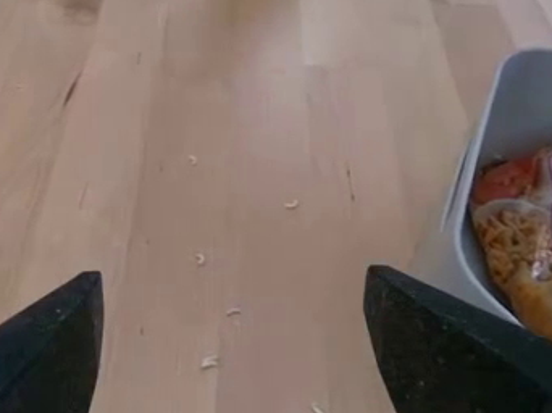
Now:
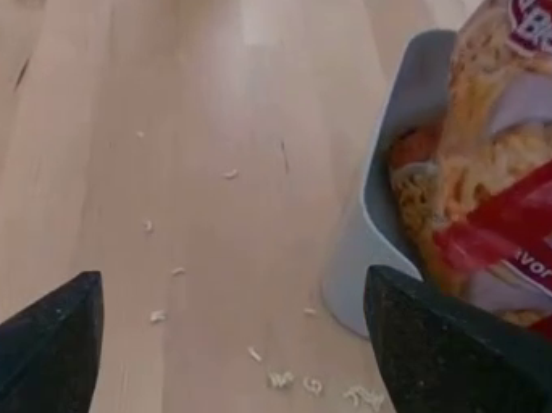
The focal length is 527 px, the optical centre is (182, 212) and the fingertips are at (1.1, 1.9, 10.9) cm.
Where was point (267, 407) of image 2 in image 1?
out of view
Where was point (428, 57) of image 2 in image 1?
[525, 79]
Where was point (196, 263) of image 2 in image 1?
[253, 304]
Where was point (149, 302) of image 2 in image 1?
[200, 345]
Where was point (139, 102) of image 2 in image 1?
[192, 123]
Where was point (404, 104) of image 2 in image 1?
[498, 128]
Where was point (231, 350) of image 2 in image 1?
[292, 406]
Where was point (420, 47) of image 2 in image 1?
[520, 66]
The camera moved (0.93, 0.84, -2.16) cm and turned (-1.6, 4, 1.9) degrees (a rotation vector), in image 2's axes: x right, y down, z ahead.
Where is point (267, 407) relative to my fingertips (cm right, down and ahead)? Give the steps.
In image 1: out of view, so can't triangulate
Depth by eye: about 22.8 cm
Right of the camera = (x - centre x) * depth / focal length = (267 - 182) * 22.8 / 527 = 3.7 cm
Down from the camera = (y - centre y) * depth / focal length = (407 - 212) * 22.8 / 527 = 8.4 cm
From the fingertips = (right, down, depth) - fingertips = (3.7, 8.4, 22.8) - (1.1, 1.9, 10.9) = (2.6, 6.5, 11.9) cm
If I closed now, would that point be between the fingertips? no
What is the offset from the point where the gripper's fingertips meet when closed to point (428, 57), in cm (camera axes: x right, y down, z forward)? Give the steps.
In image 1: (525, 79)
Lens distortion: small
Corrected for the turn = (525, 79) rotated by (1.6, -4, -1.9) degrees = (473, 59)
Disparity in x = 473 - 428 = 45 px
Pixels from centre = 473 - 182 = 291 px
Depth = (focal length * move right - pixels from centre * move ahead) / disparity = (527 * 0.93 - 291 * (-2.16)) / 45 = (490.11 - (-628.56)) / 45 = 1118.67 / 45 = 24.9 cm
Right of the camera = (x - centre x) * depth / focal length = (428 - 182) * 24.9 / 527 = 11.6 cm
Down from the camera = (y - centre y) * depth / focal length = (57 - 212) * 24.9 / 527 = -7.3 cm
From the fingertips = (right, down, depth) - fingertips = (11.6, -7.3, 24.9) - (1.1, 1.9, 10.9) = (10.5, -9.2, 14.0) cm
If I closed now, would that point be between the fingertips? no
